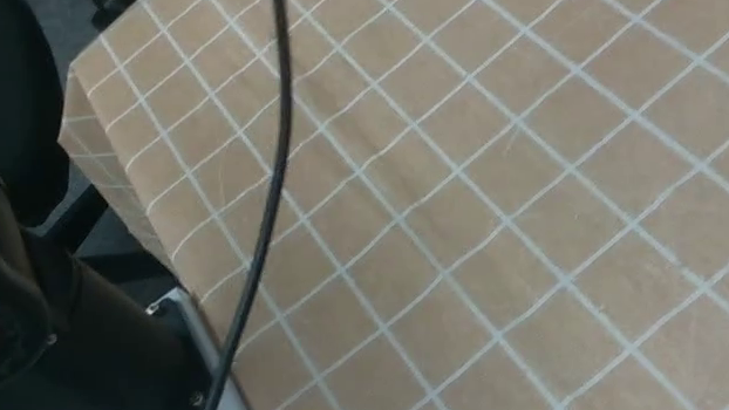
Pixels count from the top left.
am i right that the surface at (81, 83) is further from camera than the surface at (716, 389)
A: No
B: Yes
B: Yes

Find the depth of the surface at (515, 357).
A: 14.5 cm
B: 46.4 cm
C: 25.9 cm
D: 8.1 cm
B: 46.4 cm

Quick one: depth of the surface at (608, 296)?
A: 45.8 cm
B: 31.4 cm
A: 45.8 cm

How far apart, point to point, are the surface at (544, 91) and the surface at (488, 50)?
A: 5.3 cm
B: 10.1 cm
A: 5.3 cm

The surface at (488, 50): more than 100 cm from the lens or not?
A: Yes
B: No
B: No

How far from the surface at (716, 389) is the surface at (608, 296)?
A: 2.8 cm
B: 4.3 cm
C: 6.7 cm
C: 6.7 cm

